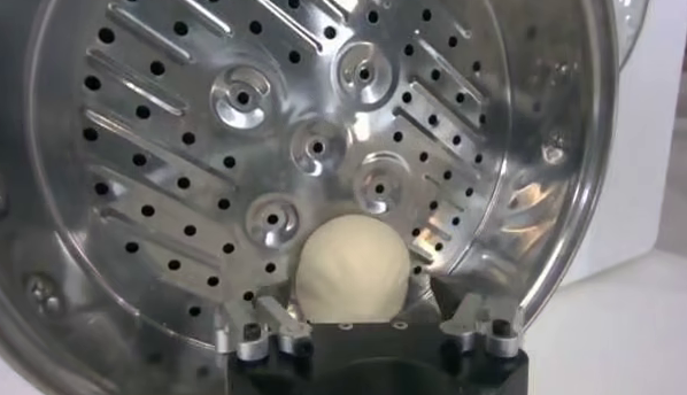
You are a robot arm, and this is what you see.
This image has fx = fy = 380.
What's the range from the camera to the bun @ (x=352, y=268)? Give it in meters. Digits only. 0.236
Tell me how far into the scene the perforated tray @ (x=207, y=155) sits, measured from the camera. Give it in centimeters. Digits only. 20.7
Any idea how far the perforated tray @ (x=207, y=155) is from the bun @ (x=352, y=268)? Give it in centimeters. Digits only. 10.8
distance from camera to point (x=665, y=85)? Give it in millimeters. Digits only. 525
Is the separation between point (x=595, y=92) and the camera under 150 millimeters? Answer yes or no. No
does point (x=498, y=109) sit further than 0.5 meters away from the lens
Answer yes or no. No
